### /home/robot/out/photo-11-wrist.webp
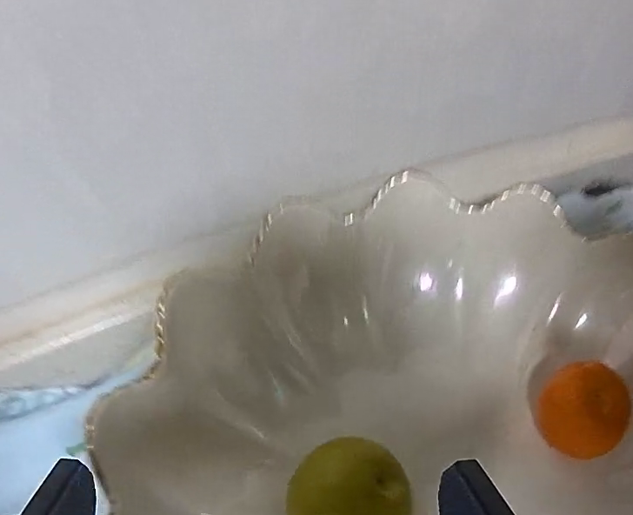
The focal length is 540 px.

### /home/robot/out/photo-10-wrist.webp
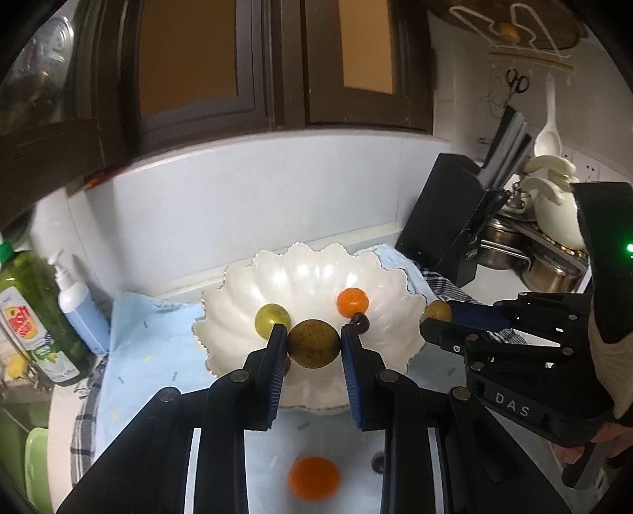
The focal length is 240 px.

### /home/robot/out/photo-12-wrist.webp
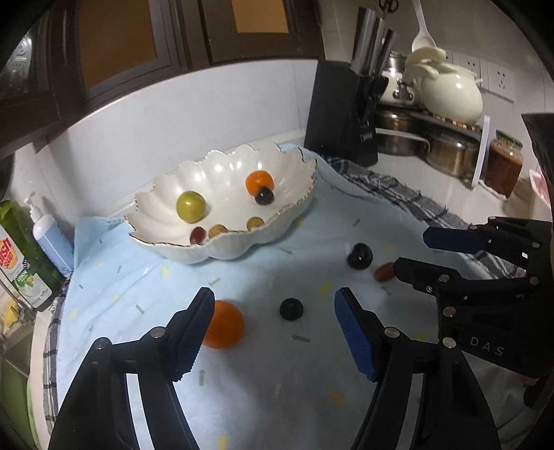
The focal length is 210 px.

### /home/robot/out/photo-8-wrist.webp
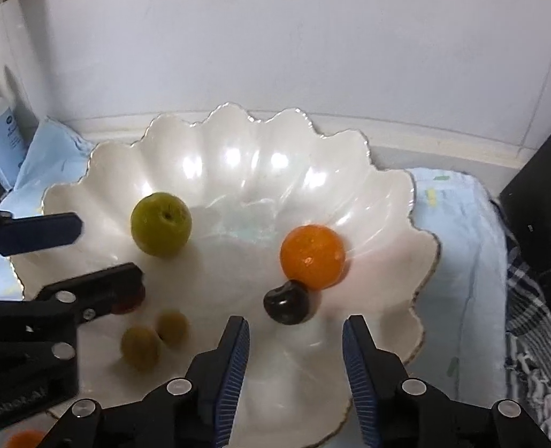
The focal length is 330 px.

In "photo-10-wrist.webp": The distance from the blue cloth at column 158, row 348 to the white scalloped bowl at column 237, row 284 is 0.161 metres.
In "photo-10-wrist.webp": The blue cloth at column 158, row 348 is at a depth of 0.297 metres.
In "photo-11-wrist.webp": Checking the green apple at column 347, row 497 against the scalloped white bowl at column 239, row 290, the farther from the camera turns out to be the scalloped white bowl.
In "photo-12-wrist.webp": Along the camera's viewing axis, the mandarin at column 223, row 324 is 0.154 metres out.
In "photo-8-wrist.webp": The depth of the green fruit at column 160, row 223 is 0.225 metres.
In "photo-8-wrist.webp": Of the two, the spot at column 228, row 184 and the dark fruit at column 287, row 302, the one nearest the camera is the dark fruit at column 287, row 302.
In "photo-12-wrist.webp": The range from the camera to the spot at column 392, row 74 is 0.357 metres.
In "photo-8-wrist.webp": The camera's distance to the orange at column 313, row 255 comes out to 0.209 metres.
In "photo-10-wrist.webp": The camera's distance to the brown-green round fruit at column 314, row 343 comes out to 0.110 metres.
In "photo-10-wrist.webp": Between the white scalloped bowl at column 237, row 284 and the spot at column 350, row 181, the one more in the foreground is the white scalloped bowl at column 237, row 284.
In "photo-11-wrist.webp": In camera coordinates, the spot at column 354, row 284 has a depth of 0.249 metres.
